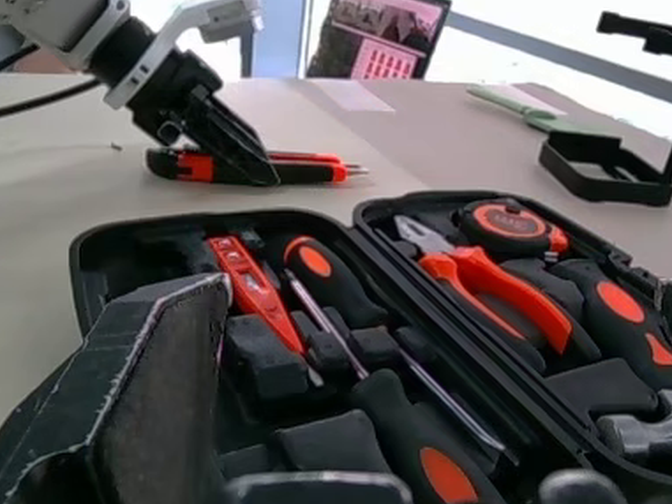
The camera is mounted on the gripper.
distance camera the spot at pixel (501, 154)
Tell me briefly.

Estimated at 647 millimeters.

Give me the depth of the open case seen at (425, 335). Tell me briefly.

Roughly 306 millimeters from the viewpoint.

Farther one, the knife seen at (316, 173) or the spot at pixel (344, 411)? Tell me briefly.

The farther one is the knife seen at (316, 173).

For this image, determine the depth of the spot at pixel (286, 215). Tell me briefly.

About 395 millimeters from the camera.

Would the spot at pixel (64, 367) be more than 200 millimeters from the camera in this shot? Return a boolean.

False

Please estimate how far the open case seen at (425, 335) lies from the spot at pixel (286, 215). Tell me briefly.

Approximately 125 millimeters.

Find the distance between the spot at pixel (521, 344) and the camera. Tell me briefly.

Somewhere near 295 millimeters.

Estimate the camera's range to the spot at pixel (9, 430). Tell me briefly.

Estimated at 63 millimeters.

